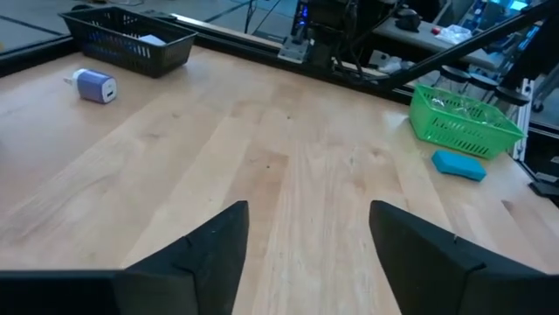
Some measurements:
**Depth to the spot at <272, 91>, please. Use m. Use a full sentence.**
The spot at <272, 91> sits 0.458 m from the camera.

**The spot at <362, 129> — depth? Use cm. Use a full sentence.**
From the viewpoint of this photo, the spot at <362, 129> is 42.5 cm away.

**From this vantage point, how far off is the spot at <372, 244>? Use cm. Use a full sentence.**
From where the picture was taken, the spot at <372, 244> is about 25.1 cm away.

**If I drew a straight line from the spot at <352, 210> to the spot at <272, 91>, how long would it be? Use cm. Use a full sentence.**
In the real scene, the spot at <352, 210> and the spot at <272, 91> are separated by 25.4 cm, point to point.

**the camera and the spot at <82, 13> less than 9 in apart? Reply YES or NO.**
NO

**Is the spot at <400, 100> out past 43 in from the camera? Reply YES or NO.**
NO

